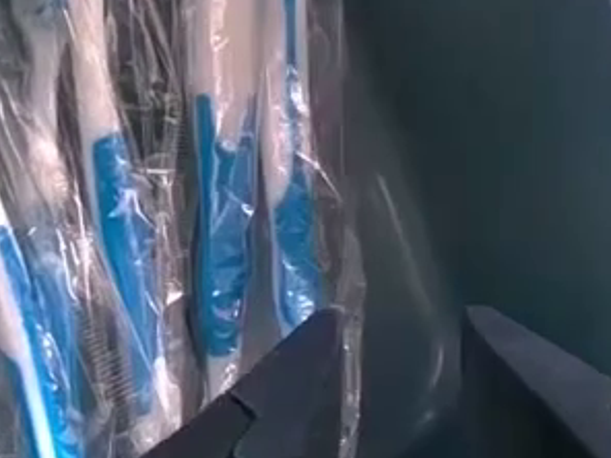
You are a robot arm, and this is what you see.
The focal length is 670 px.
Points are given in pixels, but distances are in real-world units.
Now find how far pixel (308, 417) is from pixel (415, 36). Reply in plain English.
The real-world distance between pixel (415, 36) and pixel (308, 417) is approximately 109 mm.
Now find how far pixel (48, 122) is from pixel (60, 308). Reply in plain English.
The real-world distance between pixel (60, 308) and pixel (48, 122) is approximately 33 mm.
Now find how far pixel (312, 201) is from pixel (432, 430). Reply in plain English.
The real-world distance between pixel (432, 430) and pixel (312, 201) is approximately 88 mm.
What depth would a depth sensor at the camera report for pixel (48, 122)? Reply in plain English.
The depth at pixel (48, 122) is 122 mm.
